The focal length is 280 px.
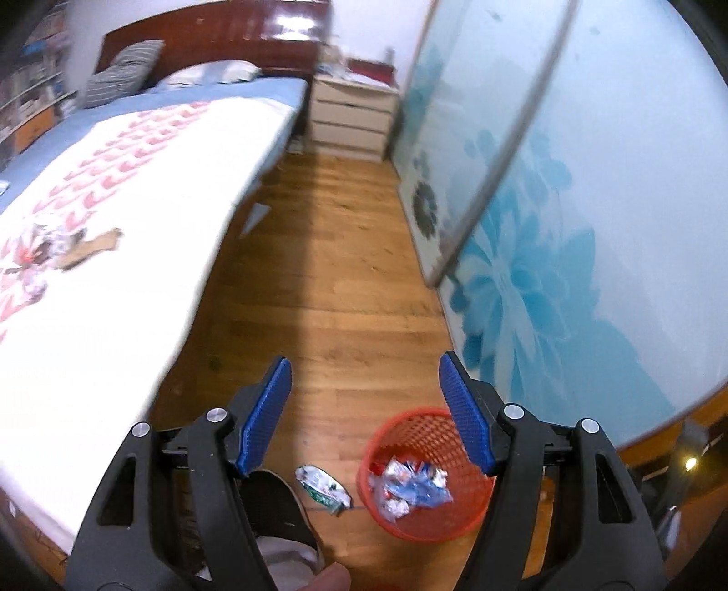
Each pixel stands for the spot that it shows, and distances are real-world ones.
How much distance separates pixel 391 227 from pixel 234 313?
2.628ft

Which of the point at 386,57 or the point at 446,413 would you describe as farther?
the point at 386,57

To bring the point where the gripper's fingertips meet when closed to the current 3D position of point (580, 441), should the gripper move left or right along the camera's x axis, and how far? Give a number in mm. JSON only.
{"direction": "right", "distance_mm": 66}

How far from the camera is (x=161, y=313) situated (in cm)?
23.4

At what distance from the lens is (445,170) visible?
0.979 m

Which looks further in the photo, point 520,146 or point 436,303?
point 436,303

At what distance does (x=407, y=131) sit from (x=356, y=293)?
112.8cm

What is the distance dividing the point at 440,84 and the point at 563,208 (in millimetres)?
967

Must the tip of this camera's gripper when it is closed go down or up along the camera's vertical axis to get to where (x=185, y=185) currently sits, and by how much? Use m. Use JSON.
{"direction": "up", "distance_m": 0.209}

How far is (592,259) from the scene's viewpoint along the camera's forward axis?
0.403 meters

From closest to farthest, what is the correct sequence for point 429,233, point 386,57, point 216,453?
point 216,453 < point 429,233 < point 386,57

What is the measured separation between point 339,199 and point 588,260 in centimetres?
113.1

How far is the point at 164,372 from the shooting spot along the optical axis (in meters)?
0.201

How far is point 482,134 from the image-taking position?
72.8 centimetres

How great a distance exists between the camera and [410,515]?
0.497 m

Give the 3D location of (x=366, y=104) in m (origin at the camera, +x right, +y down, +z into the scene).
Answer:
(0.022, -1.106, 1.382)

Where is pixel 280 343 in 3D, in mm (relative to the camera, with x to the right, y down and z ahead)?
(-238, 147, 781)

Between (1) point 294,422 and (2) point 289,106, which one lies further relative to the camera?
(2) point 289,106

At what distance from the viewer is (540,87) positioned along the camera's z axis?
18.13 inches

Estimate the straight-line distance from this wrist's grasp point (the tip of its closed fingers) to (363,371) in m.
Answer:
0.683

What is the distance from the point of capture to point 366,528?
49.8 centimetres

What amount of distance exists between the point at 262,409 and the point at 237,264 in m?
0.944

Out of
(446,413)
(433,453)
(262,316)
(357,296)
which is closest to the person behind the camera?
(446,413)

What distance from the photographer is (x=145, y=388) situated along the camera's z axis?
17.6 centimetres

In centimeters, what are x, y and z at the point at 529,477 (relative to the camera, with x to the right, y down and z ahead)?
(4.1, 4.5, 4.8)

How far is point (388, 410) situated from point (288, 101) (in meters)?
1.176

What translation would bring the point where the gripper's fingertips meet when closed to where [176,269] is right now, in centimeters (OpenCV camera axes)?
(-21.6, -6.1, 14.2)
